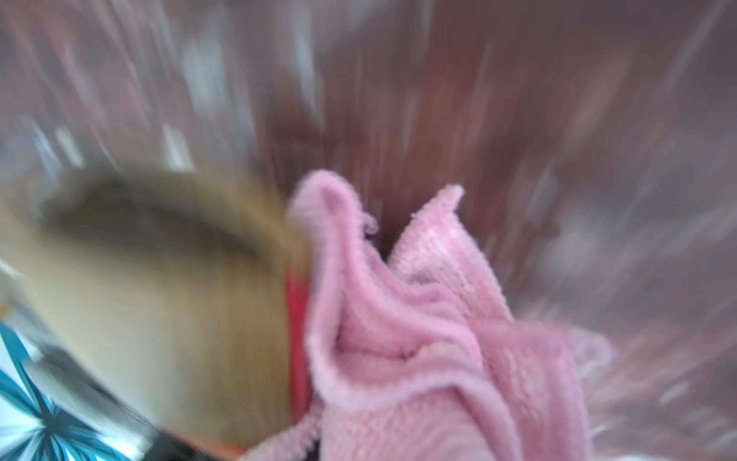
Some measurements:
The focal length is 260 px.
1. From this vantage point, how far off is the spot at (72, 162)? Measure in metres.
approximately 0.097 metres
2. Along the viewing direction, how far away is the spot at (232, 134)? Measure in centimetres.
approximately 6.9 centimetres
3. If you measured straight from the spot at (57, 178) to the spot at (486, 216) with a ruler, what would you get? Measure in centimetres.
approximately 16.2 centimetres
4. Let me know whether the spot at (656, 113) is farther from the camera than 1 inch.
yes
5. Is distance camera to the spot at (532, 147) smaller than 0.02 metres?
no
